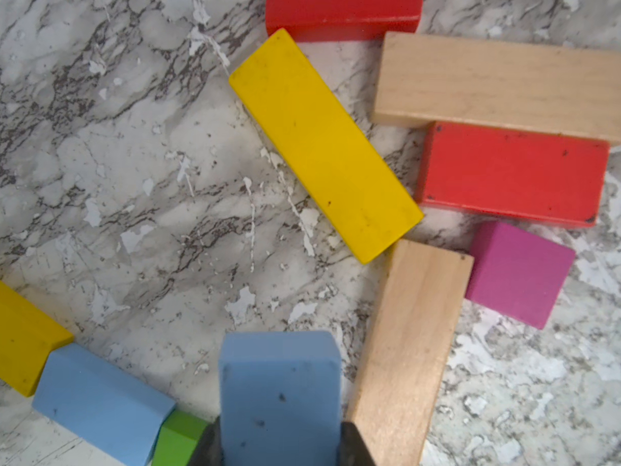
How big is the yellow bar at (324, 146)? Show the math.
True size ≈ 9.1 cm
Edge pixels: (254, 52), (394, 241)
Size in pixels = sqrt((394 - 254)^2 + (241 - 52)^2) = 235 px
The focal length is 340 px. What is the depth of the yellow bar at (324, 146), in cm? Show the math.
Depth = focal length * true size / size in pixels = 340 * 9.1 / 235 = 13.2 cm
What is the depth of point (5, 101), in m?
0.174
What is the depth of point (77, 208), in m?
0.171
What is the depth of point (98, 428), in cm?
15.8
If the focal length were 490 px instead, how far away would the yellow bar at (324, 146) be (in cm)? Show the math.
Depth = focal length * true size / size in pixels = 490 * 9.1 / 235 = 19.0 cm
